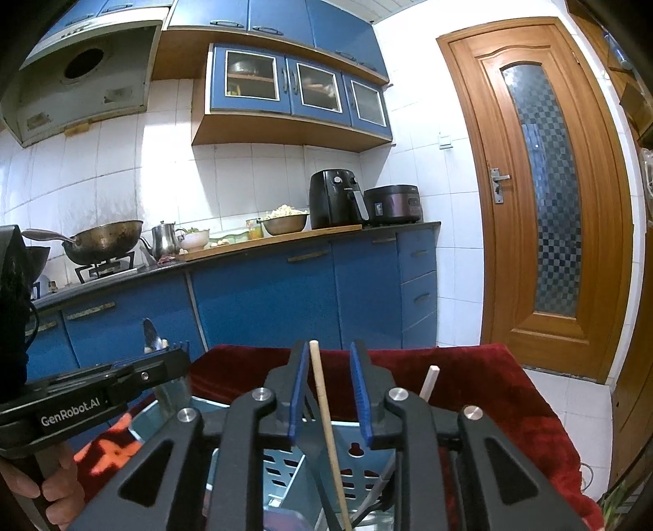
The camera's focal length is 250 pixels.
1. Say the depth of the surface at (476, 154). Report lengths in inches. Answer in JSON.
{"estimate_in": 39}
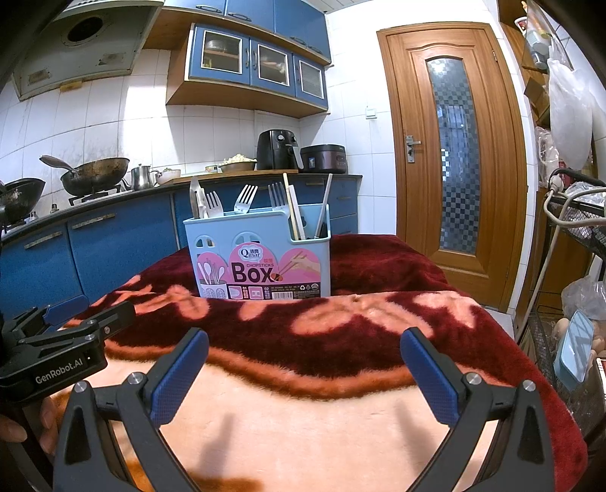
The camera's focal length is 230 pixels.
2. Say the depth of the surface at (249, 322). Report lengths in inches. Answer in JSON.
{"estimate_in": 9}
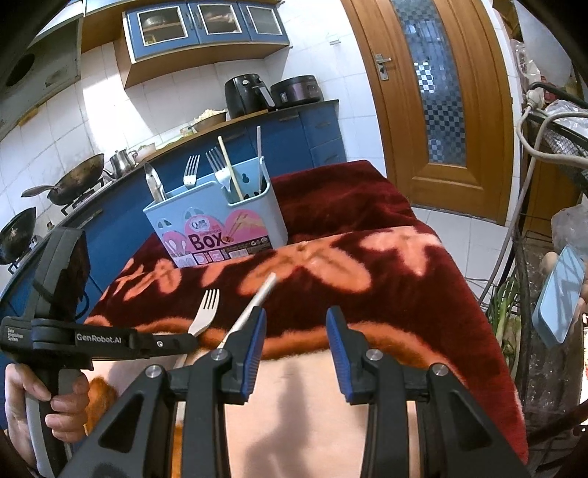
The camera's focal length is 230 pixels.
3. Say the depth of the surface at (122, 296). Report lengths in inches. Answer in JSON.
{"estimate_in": 12}
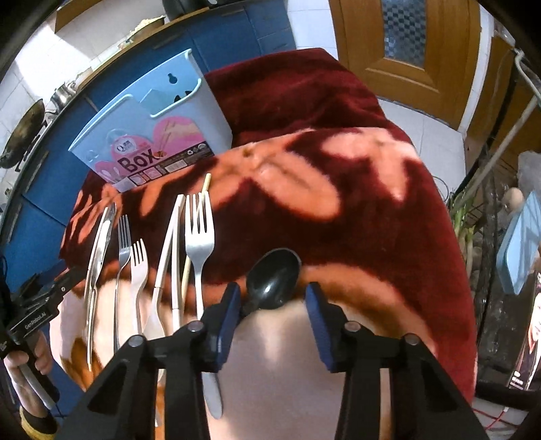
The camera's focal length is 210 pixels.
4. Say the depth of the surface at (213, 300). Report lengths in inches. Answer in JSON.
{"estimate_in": 5}
